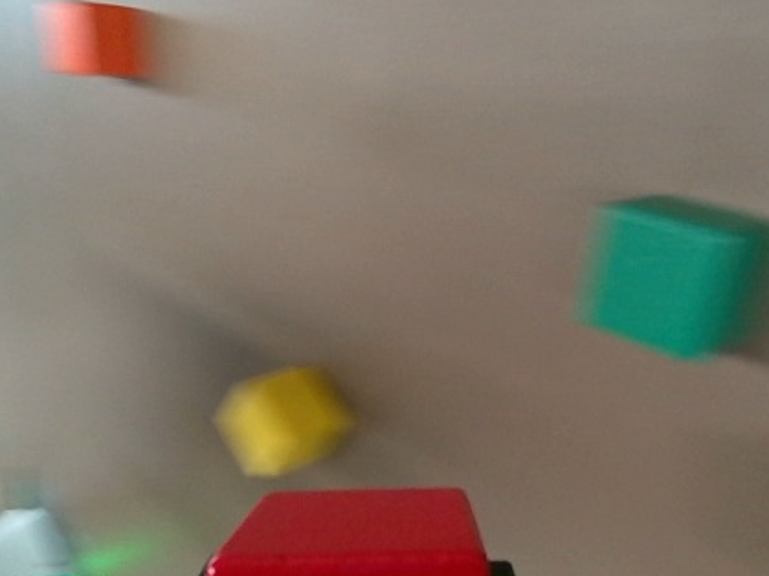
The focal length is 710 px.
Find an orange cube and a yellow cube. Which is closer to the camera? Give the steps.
Orange cube: pixel (89, 37), depth ≈ 51.7 cm
Yellow cube: pixel (285, 419), depth ≈ 45.8 cm
Compare the depths: 45.8 < 51.7
Closer: yellow cube
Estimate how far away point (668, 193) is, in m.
0.297
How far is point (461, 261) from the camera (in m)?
0.378
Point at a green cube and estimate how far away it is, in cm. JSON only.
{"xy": [679, 266], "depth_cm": 25.0}
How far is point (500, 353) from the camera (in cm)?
37.4
